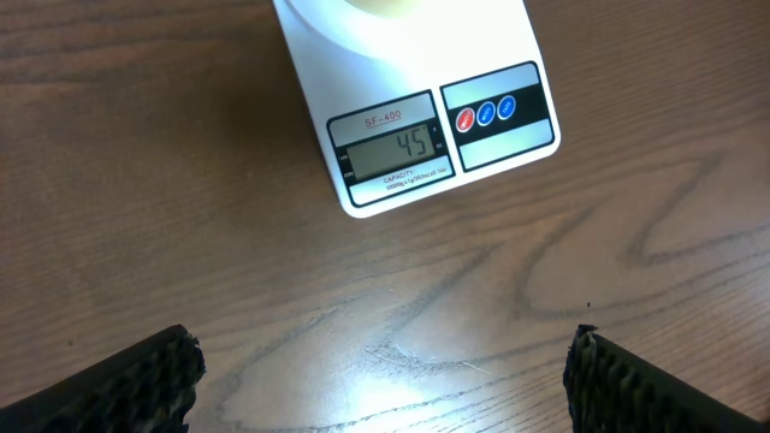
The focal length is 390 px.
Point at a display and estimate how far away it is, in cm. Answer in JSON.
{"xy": [400, 149], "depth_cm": 23.8}
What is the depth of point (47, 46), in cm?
22.8
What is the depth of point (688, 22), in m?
0.29
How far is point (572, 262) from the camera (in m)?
0.27
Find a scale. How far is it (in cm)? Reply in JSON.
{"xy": [424, 79], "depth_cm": 23.7}
